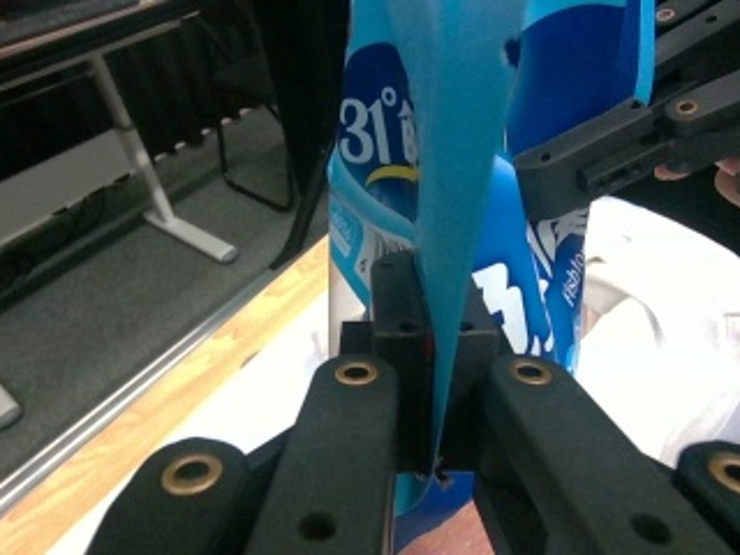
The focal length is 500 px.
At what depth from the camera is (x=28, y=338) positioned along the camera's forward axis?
1488 millimetres

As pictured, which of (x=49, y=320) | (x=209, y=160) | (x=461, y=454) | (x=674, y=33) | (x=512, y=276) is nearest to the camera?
(x=461, y=454)

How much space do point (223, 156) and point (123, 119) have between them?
47.4cm

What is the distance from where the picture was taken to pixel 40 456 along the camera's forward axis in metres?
1.176

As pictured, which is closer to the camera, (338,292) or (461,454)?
(461,454)

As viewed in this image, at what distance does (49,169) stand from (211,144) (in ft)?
2.958

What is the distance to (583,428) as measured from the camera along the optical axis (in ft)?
0.203

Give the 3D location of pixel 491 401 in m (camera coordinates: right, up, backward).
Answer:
(0.018, -0.018, -0.073)

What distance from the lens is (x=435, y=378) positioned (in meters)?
0.080

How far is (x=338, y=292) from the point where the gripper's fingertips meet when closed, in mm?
51

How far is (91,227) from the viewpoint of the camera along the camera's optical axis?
1.901 meters

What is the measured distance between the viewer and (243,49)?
2368 millimetres

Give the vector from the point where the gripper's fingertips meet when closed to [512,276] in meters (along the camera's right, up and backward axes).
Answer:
(0.026, 0.008, -0.010)

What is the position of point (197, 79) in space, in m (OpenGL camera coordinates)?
(-0.778, 0.894, -2.258)

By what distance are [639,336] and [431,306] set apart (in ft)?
1.135

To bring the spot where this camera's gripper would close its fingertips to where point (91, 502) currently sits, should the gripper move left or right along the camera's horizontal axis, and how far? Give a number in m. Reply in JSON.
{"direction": "left", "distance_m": 0.246}

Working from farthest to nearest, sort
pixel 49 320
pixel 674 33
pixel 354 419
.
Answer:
pixel 49 320 > pixel 674 33 > pixel 354 419

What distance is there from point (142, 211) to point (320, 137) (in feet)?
2.737

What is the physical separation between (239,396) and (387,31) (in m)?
0.422

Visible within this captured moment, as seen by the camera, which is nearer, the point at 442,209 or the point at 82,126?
the point at 442,209

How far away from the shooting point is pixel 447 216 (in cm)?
6.8

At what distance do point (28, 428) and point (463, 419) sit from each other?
1.492 metres

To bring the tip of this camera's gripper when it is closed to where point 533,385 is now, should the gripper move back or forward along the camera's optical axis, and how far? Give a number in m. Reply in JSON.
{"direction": "back", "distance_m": 0.041}

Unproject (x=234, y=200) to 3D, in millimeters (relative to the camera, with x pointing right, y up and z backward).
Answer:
(-522, 299, -1938)

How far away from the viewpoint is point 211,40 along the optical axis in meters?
2.232

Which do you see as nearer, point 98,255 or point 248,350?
point 248,350

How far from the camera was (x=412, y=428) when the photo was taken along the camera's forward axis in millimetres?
82
